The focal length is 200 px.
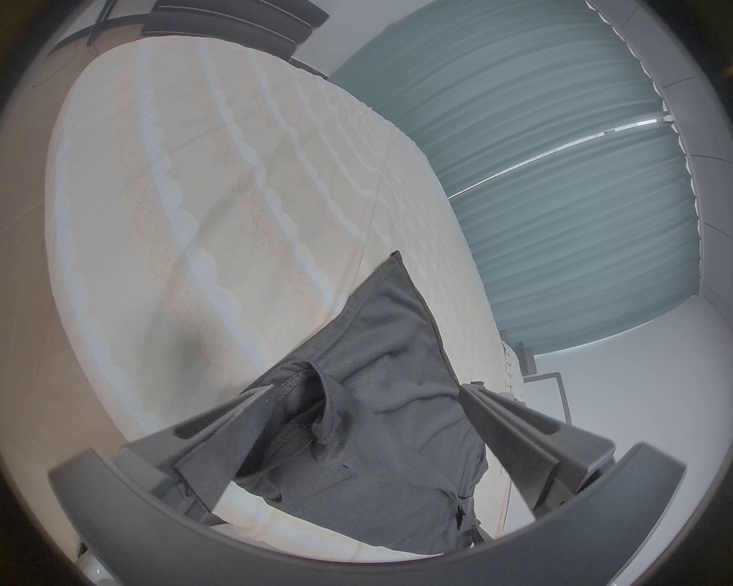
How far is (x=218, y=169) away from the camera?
115 millimetres

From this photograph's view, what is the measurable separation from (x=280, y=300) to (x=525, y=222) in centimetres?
174.9

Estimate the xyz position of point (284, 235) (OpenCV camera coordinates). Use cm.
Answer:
(-6.6, -4.7, 15.3)

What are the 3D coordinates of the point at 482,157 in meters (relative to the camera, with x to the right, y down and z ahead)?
(0.871, -1.004, 1.158)

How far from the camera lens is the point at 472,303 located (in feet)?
2.263

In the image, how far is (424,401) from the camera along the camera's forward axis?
0.242 m

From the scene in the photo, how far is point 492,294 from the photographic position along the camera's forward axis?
1.572 metres

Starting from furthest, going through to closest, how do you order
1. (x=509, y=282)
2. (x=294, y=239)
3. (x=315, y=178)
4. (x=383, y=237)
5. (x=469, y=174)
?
(x=509, y=282)
(x=469, y=174)
(x=383, y=237)
(x=315, y=178)
(x=294, y=239)

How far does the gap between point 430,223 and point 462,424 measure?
49.6 centimetres

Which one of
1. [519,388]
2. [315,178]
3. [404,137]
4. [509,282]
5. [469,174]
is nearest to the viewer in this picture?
[315,178]

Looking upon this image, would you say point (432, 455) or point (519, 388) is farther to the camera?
point (519, 388)

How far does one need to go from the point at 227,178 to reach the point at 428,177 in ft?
2.966

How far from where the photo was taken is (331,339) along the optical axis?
150 mm

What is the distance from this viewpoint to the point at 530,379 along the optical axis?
1349 millimetres

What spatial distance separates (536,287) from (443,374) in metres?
1.689

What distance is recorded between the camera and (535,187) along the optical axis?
105.6 centimetres

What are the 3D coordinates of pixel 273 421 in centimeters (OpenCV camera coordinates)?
(-5.4, 7.6, 9.8)

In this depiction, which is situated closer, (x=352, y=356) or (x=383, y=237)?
(x=352, y=356)

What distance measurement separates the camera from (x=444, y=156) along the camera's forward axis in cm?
128.5

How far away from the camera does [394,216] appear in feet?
1.100

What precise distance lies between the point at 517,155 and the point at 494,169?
208 millimetres

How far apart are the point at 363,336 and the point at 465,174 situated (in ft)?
5.370

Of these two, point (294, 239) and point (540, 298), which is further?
point (540, 298)
